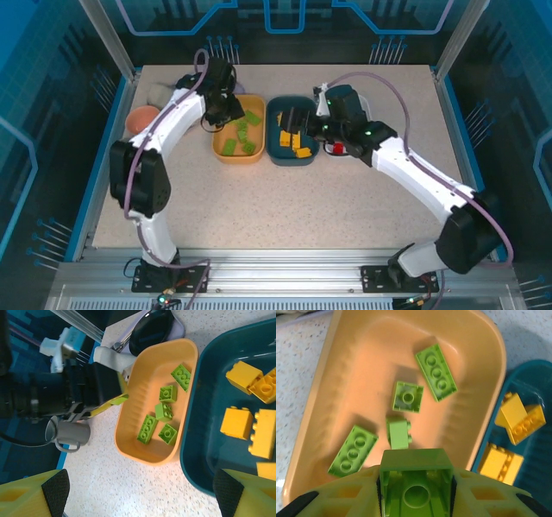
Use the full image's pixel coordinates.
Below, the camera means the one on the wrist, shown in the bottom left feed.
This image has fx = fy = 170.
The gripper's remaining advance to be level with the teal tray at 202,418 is 19.1 cm.
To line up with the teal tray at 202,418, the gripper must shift right.
